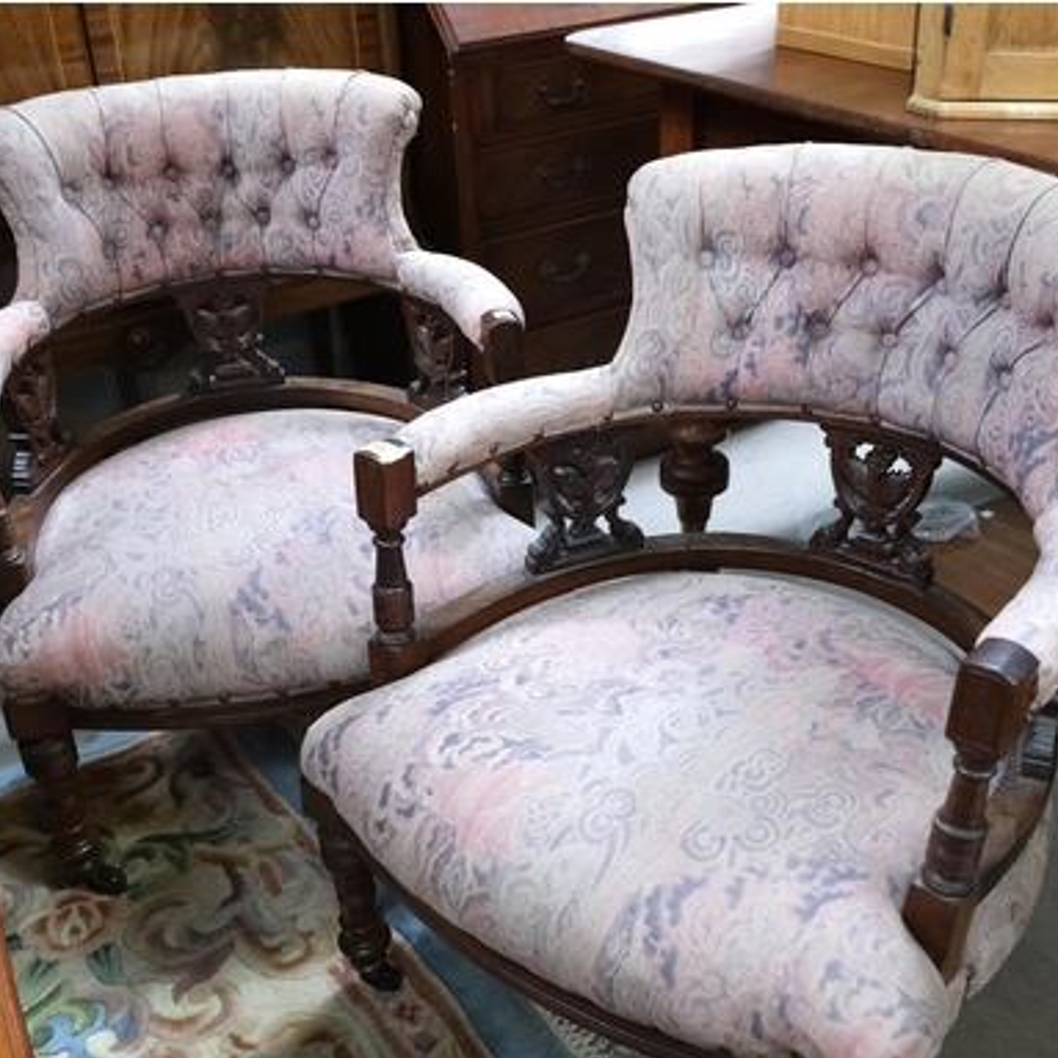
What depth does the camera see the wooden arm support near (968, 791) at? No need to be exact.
Roughly 1.5 m.
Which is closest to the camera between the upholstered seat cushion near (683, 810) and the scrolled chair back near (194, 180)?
Looks like the upholstered seat cushion.
